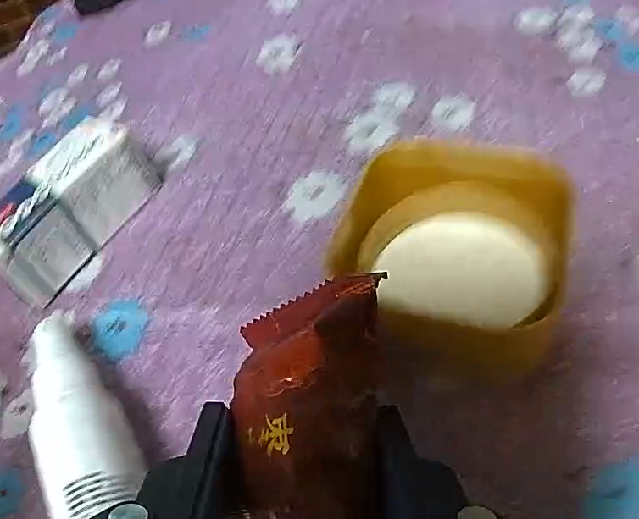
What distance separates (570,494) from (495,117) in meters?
0.15

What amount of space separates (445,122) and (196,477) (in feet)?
0.57

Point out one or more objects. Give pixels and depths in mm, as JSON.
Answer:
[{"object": "red wrapper", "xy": [309, 445], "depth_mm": 99}]

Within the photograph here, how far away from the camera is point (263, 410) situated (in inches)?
4.12

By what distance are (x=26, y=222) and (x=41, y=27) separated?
0.39 metres

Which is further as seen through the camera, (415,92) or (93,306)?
(415,92)

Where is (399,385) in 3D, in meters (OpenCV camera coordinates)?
(0.023, 0.035, 0.142)

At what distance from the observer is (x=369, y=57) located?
0.26 m

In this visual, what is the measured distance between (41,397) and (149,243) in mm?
82

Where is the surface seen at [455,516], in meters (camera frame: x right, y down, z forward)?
(0.023, 0.042, 0.077)

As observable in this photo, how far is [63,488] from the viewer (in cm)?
10.9

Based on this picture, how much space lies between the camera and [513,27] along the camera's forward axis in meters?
0.25

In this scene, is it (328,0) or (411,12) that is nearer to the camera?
(411,12)

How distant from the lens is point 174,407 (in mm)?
152

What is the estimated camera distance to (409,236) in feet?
0.51

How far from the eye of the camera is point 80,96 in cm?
31.1

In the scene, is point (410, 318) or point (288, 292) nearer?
point (410, 318)

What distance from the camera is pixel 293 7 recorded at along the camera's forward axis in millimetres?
321
